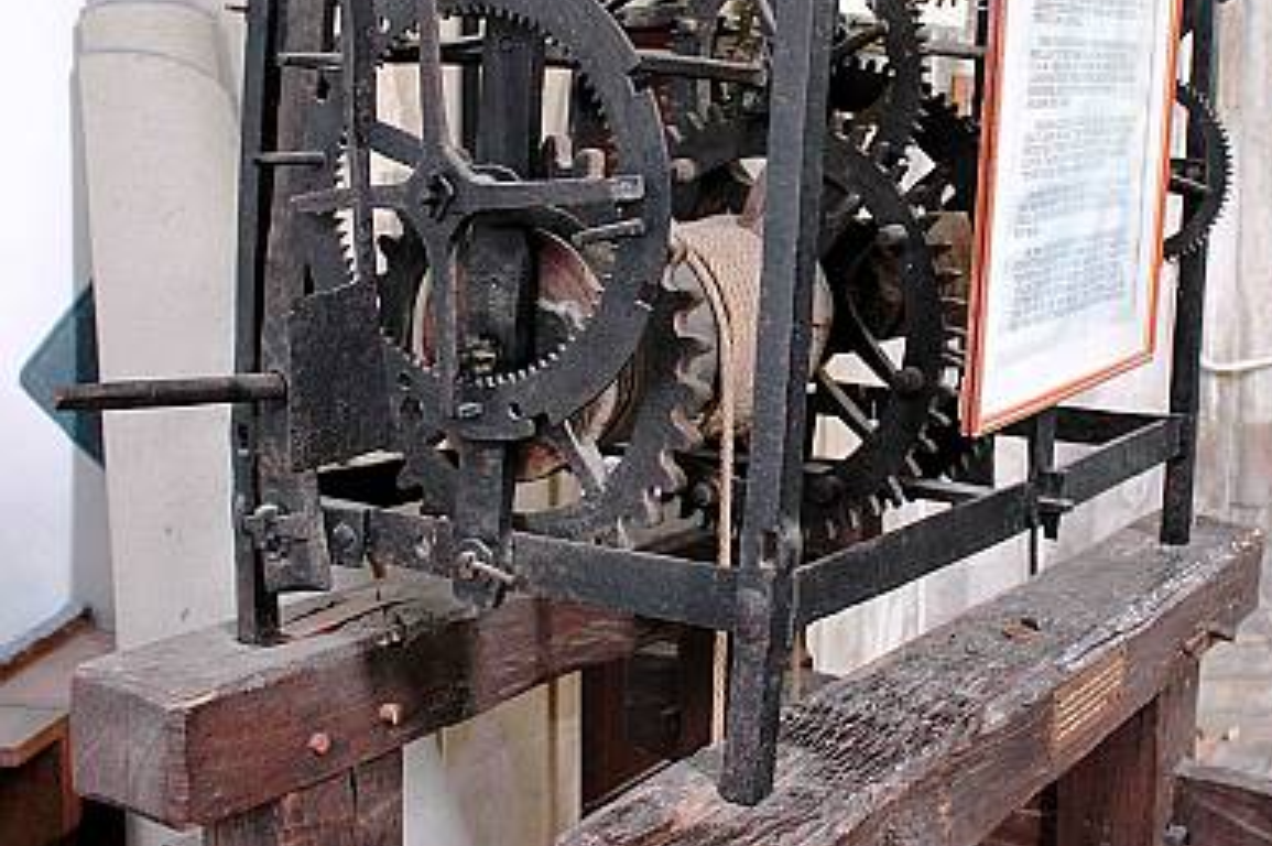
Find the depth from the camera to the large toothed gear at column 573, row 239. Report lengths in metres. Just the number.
2.08
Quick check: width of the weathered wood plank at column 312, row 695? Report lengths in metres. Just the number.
0.12
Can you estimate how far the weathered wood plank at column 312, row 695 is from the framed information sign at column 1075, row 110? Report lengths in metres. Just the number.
0.75
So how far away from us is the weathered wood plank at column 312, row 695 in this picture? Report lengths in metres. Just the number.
2.23
